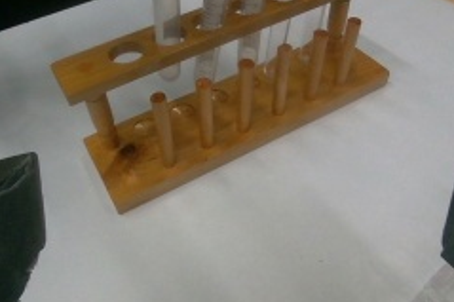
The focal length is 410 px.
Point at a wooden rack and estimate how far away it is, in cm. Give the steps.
Position in the image: (154, 151)
Opposite edges: (88, 137), (358, 20)
Size in the image = √((358 − 88)² + (137 − 20)²) = 294 px
True size ≈ 20.9 cm
Depth = focal length × true size ÷ size in the image = 410 × 20.9 ÷ 294 = 29.1 cm
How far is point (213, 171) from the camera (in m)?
0.294
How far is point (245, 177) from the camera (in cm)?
29.0
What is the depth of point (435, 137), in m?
0.301
